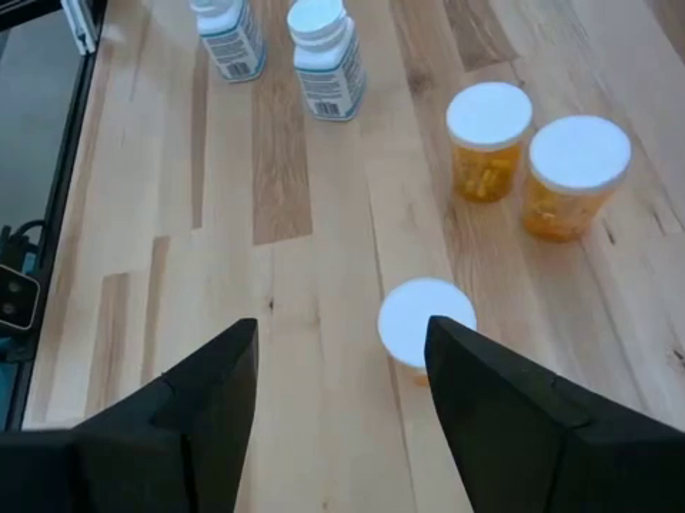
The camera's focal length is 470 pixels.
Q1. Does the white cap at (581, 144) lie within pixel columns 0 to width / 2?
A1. no

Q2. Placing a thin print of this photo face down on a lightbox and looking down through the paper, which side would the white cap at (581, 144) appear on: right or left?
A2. left

